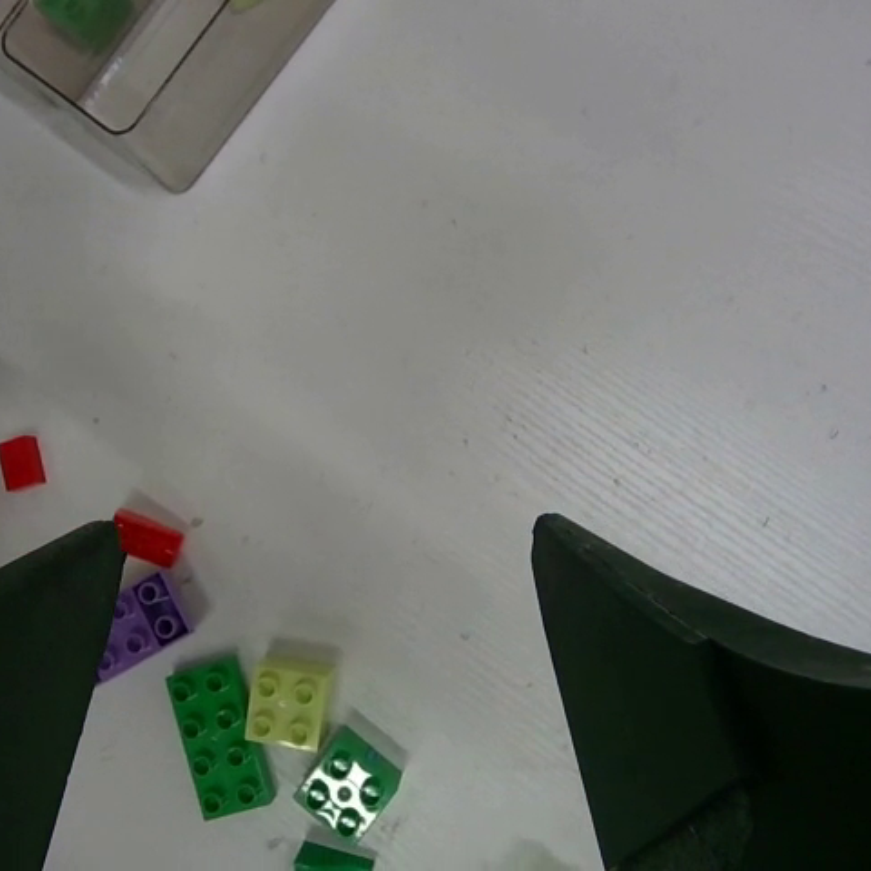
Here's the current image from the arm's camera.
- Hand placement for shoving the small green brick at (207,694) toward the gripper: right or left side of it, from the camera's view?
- left
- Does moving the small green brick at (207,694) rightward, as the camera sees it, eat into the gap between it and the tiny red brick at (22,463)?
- no
